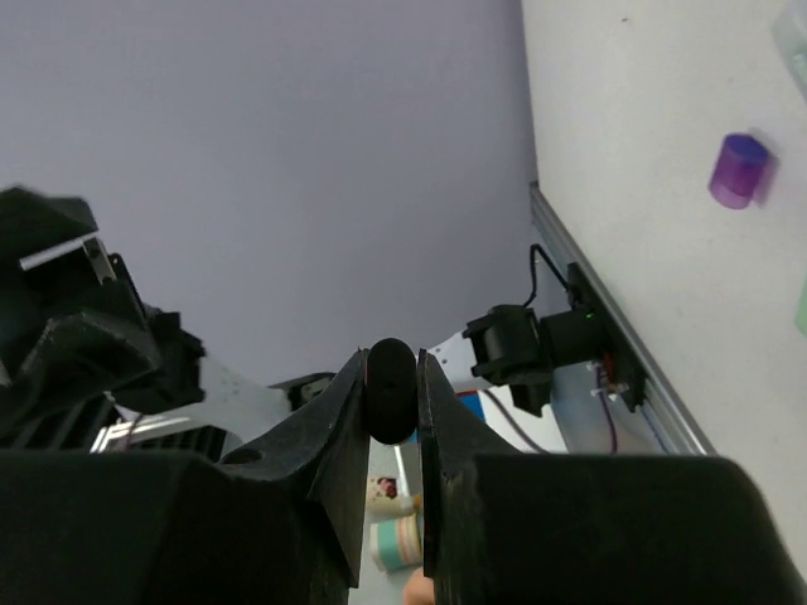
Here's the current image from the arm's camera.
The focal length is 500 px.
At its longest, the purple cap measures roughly 36 millimeters.
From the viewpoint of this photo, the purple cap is 245 millimeters away.
